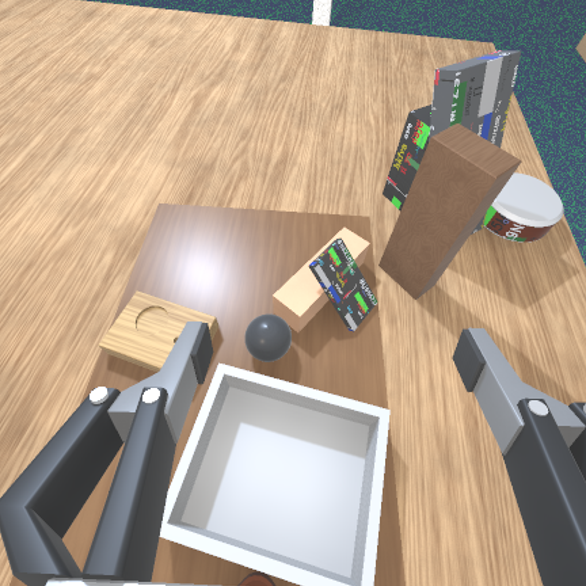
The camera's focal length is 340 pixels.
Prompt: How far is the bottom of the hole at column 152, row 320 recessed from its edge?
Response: 0.3 centimeters.

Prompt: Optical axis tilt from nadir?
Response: 30 degrees.

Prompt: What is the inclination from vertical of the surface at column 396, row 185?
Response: 0 degrees.

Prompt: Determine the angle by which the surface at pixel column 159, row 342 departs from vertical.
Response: 89 degrees.

